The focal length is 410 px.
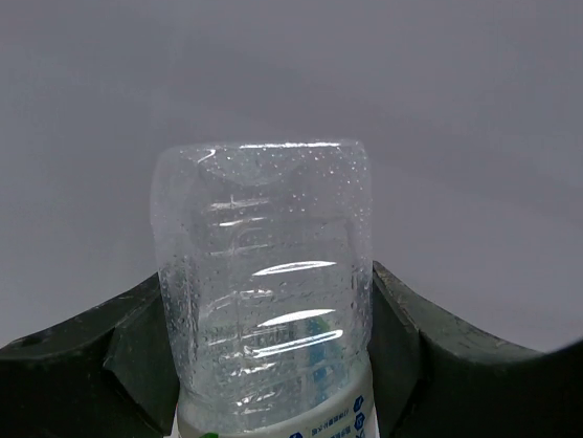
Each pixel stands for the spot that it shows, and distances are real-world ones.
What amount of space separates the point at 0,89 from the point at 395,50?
0.34 meters

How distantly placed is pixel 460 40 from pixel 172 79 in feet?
0.89

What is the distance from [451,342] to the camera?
7.5 cm

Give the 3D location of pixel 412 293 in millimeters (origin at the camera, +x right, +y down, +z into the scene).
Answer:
(32, 19, 106)

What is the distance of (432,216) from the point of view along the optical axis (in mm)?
481

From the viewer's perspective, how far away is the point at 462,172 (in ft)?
1.51

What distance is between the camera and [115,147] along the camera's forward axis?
0.36 m

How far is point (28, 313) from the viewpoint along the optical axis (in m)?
0.43

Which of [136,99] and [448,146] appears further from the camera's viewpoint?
[448,146]

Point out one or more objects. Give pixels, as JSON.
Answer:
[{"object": "bottle", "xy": [265, 303]}]

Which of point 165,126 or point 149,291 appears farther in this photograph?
point 165,126

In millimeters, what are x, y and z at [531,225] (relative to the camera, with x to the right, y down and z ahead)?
(310, 9, 525)

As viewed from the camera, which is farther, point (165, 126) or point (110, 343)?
point (165, 126)

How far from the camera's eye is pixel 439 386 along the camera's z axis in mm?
70

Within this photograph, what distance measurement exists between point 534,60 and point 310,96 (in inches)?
9.47

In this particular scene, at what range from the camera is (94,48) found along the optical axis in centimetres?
32.4

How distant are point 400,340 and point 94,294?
0.42 meters

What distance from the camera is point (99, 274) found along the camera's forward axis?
422 millimetres
